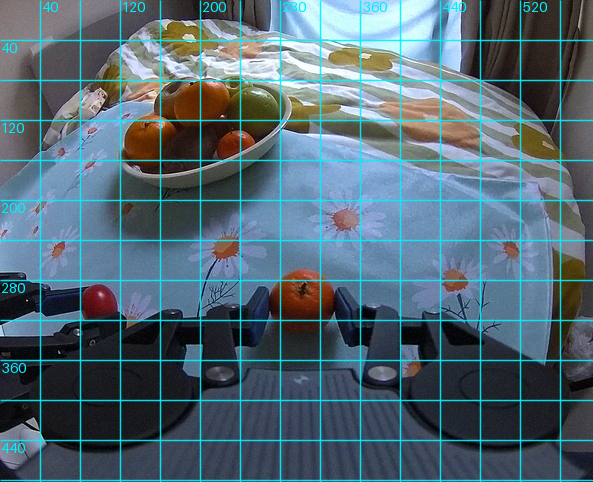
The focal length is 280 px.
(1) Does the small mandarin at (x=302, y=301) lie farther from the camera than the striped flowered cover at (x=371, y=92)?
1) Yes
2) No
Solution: 2
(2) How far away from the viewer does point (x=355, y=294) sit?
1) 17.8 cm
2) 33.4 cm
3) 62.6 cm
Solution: 1
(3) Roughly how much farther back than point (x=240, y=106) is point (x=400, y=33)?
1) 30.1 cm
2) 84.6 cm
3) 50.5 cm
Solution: 2
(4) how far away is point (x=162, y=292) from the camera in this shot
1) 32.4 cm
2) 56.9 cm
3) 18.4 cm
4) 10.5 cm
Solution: 3
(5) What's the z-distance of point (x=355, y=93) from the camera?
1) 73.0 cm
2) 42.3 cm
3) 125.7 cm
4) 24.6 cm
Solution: 1
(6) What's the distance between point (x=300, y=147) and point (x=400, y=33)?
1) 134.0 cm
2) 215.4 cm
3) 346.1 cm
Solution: 1
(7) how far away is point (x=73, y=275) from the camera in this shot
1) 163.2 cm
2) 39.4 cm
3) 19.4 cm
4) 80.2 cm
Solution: 3
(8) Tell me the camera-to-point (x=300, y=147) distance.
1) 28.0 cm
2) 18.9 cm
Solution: 1
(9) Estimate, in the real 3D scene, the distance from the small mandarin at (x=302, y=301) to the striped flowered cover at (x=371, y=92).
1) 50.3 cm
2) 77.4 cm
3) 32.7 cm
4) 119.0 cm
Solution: 2
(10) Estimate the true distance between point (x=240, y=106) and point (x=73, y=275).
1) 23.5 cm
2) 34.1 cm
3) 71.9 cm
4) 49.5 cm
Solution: 1
